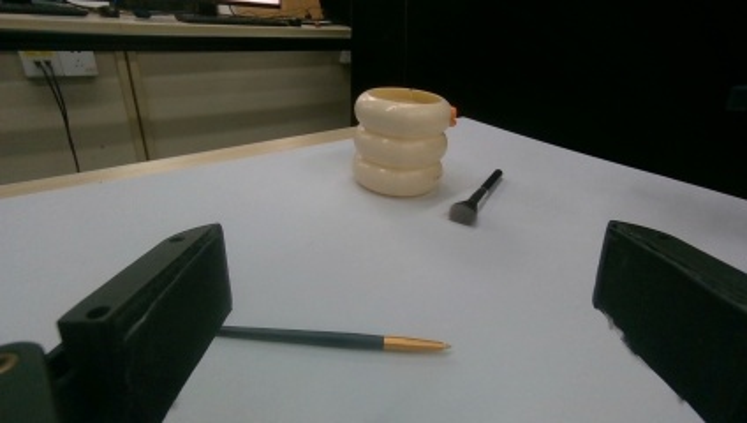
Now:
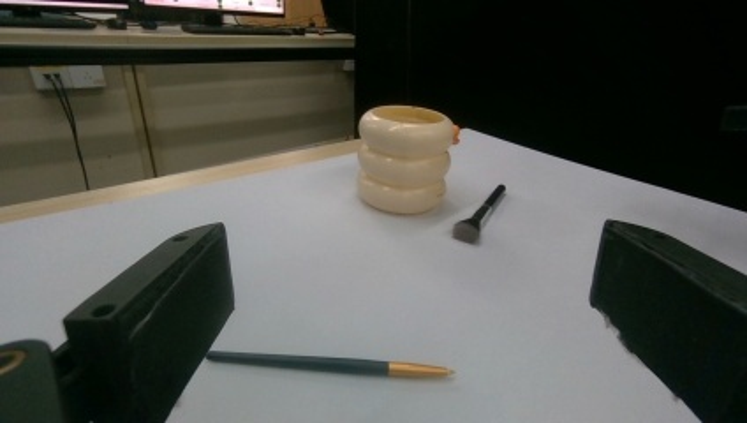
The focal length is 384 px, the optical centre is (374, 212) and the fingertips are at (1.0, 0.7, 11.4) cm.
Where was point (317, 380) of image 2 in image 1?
[311, 354]
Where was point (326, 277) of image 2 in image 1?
[322, 257]
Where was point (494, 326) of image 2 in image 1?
[490, 305]
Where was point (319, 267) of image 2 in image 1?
[315, 247]
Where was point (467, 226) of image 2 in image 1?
[464, 208]
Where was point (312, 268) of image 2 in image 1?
[308, 248]
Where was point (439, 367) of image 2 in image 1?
[435, 341]
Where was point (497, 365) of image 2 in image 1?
[493, 342]
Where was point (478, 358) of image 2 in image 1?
[474, 334]
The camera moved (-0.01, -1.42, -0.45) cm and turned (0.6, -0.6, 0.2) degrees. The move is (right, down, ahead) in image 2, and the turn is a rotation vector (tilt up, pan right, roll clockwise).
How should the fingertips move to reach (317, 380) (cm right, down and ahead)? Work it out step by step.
Same point in image 1: (311, 354)
Lens distortion: small
With the camera's turn undone = (311, 354) rotated by (-0.6, 0.6, -0.2) degrees = (315, 359)
Shift in y = 359 - 380 = -21 px
Pixels from centre = 359 - 212 = 147 px
Depth = (focal length * move down - pixels from centre * move ahead) / shift = (384 * (-1.42) - 147 * (-0.45)) / (-21) = (-545.28 - (-66.15)) / (-21) = -479.13 / (-21) = 22.8 cm
Right of the camera = (x - centre x) * depth / focal length = (317 - 374) * 22.8 / 384 = -3.4 cm
Down from the camera = (y - centre y) * depth / focal length = (380 - 212) * 22.8 / 384 = 10.0 cm
From the fingertips = (right, down, depth) - fingertips = (-3.4, 10.0, 22.8) - (1.0, 0.7, 11.4) = (-4.4, 9.3, 11.4) cm
Between the fingers? no
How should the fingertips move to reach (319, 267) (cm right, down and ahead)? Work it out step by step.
Same point in image 1: (315, 247)
Lens distortion: small
With the camera's turn undone = (315, 247) rotated by (-0.6, 0.6, -0.2) degrees = (319, 251)
Shift in y = 251 - 267 = -16 px
Pixels from centre = 251 - 212 = 39 px
Depth = (focal length * move down - pixels from centre * move ahead) / shift = (384 * (-1.42) - 39 * (-0.45)) / (-16) = (-545.28 - (-17.55)) / (-16) = -527.73 / (-16) = 33.0 cm
Right of the camera = (x - centre x) * depth / focal length = (319 - 374) * 33.0 / 384 = -4.7 cm
Down from the camera = (y - centre y) * depth / focal length = (267 - 212) * 33.0 / 384 = 4.7 cm
From the fingertips = (right, down, depth) - fingertips = (-4.7, 4.7, 33.0) - (1.0, 0.7, 11.4) = (-5.7, 4.0, 21.6) cm
Between the fingers? no
